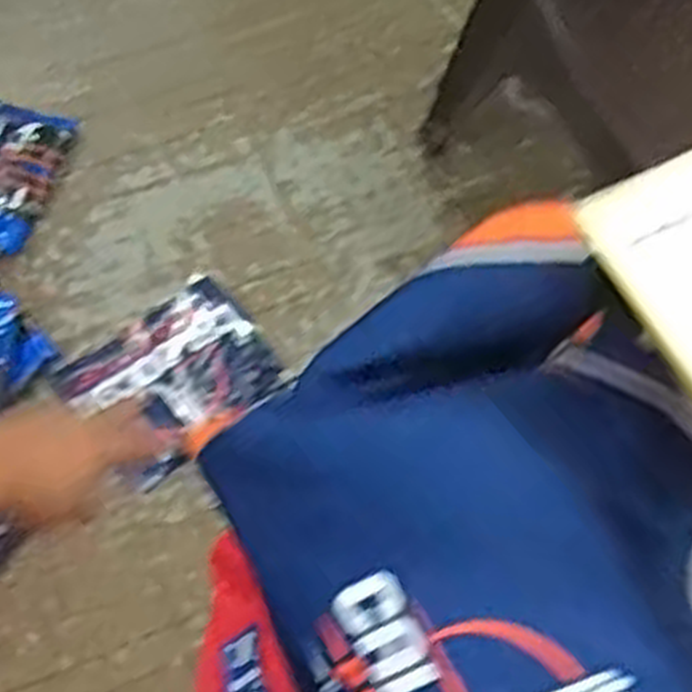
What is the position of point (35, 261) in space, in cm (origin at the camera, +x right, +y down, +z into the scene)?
(-43.1, -11.7, 145.4)

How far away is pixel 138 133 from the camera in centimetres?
155.1

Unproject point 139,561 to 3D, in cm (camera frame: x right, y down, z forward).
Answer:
(-24.8, 25.9, 128.1)

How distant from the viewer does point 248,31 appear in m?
1.657

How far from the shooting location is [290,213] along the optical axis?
4.917 feet

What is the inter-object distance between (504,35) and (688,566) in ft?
2.369

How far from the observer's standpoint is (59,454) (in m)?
0.582

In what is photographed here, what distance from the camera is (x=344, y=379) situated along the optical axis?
30.50 inches

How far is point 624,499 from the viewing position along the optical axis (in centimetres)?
74.2

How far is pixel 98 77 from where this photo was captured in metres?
1.612

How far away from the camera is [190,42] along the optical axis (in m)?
1.639

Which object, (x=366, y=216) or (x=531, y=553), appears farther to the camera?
(x=366, y=216)

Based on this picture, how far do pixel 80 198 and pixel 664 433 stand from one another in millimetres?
983

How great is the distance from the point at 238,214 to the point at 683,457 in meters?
0.872

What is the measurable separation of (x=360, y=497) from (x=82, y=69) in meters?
1.103

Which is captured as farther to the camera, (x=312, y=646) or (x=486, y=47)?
(x=486, y=47)

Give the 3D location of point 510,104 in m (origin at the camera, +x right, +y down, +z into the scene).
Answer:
(0.232, -0.341, 1.516)

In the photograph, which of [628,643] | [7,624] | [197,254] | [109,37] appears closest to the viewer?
[628,643]

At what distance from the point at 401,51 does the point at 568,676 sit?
1.194 meters

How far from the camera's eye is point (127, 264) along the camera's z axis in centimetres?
146.5

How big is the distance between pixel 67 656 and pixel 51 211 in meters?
0.611

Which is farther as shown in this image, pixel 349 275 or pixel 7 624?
pixel 349 275

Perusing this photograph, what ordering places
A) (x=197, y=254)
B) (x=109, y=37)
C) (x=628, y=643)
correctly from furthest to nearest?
(x=109, y=37) > (x=197, y=254) > (x=628, y=643)
